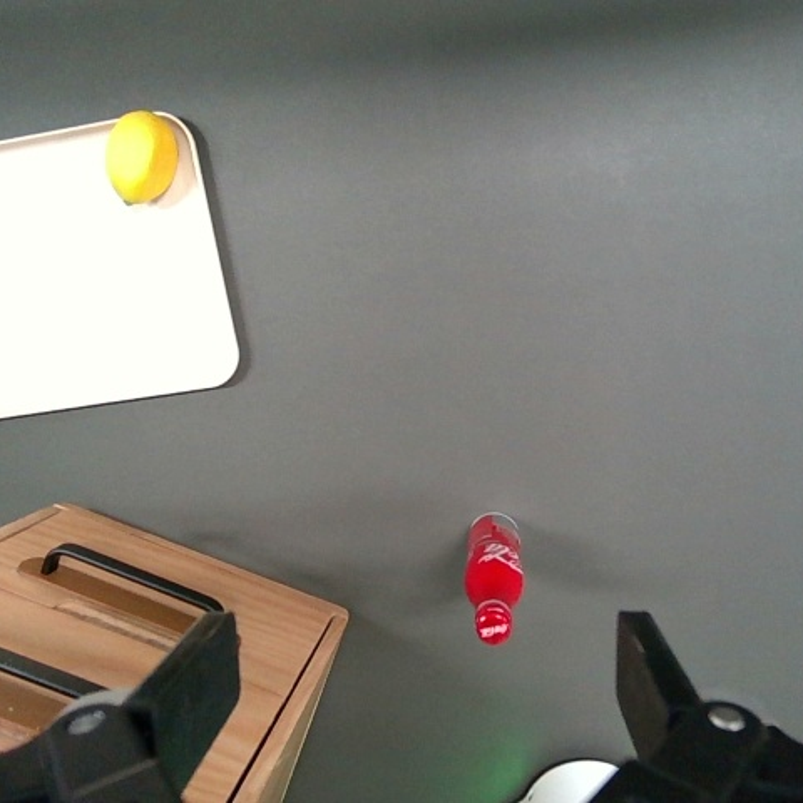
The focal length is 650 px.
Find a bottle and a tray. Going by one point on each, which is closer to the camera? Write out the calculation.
Bottle: at (492, 581), depth: about 54.3 cm
Tray: at (169, 360), depth: about 65.4 cm
Depths: 54.3 < 65.4
Closer: bottle
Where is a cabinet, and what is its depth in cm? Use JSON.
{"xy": [102, 653], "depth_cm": 50.1}
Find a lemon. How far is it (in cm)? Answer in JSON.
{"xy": [143, 156], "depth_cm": 57.8}
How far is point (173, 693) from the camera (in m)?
0.11
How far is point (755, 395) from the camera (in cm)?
62.8
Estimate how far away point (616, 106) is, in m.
0.59
